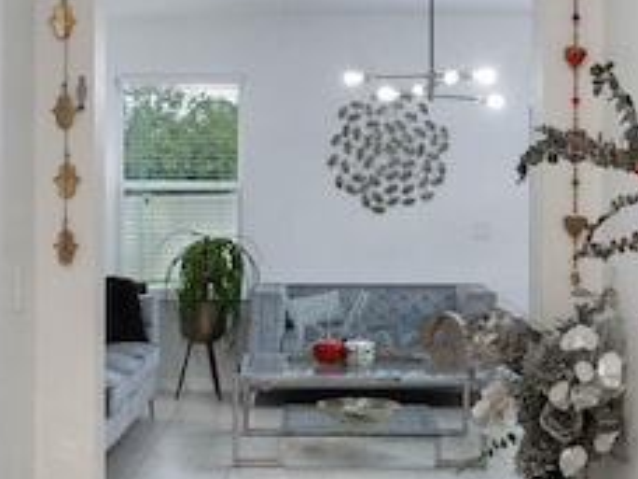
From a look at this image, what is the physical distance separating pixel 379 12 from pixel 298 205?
1.48 meters

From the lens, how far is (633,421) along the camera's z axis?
9.91ft

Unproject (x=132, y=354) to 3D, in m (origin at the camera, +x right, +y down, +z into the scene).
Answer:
(-1.10, 0.68, 7.36)

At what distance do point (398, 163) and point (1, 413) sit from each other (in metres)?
6.07

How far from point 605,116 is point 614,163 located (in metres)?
2.10

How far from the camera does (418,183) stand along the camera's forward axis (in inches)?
349

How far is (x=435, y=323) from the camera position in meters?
6.59

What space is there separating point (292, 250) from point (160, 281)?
1.02 metres

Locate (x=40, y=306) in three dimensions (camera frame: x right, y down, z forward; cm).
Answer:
(-76, 18, 337)

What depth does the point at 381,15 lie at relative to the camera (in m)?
8.83

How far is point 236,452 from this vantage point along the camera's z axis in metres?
6.64

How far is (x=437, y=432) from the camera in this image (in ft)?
21.7

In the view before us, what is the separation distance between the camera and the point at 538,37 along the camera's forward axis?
3.40 metres

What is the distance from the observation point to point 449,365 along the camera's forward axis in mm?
7108

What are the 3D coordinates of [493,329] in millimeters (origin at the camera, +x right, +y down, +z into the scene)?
(459, 234, 3283)

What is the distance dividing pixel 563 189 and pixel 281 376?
3611 mm

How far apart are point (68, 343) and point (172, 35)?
5.84m

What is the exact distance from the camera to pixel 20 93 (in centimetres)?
320
